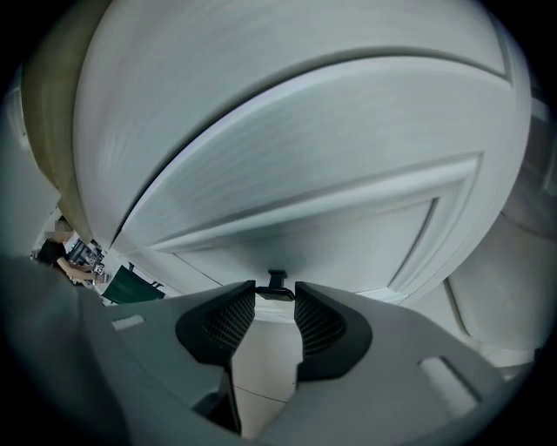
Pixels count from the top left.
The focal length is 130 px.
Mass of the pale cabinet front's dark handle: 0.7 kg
Question: How far is the spot at pixel <280, 201> located from the small dark knob located at <276, 280> in centimetres?
Answer: 7.8

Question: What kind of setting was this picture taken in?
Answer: Indoors, close to pale cabinetry

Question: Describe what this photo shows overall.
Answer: A gripper with two black ridged fingertips is in front of pale cabinetry with a raised panel, and a dark handle or knob appears between the fingertips. The wide-angle lens bends the straight edges into curves and leaves the corners black. At the far left, a person can be seen in the background near some clutter and a green object.

Question: From the camera's viewpoint, is the small dark knob located at <276, 280> closer in than the spot at pixel <280, 201>?
Answer: No

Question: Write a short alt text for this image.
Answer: A gripper with black ridged fingertips reaches toward a dark handle on a pale panelled cabinet front.

Question: What's the depth to the spot at pixel <291, 199> in centimetres?
Answer: 7.6

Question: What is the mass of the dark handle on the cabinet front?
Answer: 0.7 kg

Question: Check whether the spot at pixel <357, 315> lies at a greater depth than the spot at pixel <205, 222>.
Answer: No

